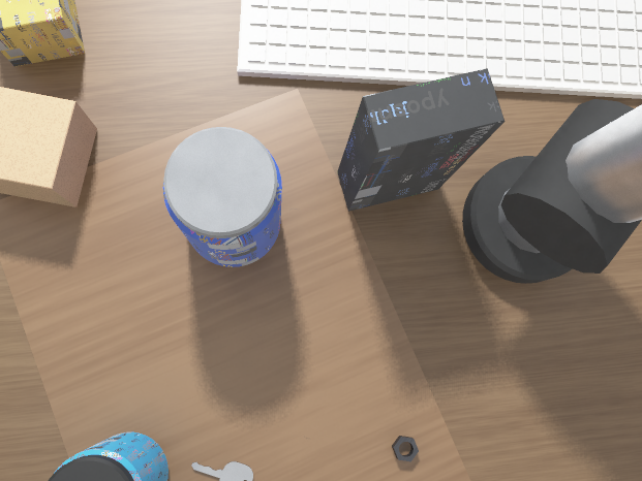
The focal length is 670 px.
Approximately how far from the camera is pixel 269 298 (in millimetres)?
606

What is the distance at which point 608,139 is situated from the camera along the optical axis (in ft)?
1.339

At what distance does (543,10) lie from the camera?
654mm

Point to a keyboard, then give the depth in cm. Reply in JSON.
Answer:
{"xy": [456, 24], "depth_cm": 64.6}

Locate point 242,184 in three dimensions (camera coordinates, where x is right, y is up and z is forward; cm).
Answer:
(-5.5, 3.9, 46.9)

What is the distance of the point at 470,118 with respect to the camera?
445 mm

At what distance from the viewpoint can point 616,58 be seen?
2.135 ft

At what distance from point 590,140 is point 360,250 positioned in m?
0.241

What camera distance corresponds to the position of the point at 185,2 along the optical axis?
2.129 feet

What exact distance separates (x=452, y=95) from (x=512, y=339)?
26.5 cm

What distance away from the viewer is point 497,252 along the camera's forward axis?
0.592 meters

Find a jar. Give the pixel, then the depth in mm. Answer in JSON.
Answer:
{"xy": [224, 195], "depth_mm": 467}

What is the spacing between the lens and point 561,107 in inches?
25.85

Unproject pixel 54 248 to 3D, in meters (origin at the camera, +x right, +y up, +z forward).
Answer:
(-0.237, -0.007, 0.601)
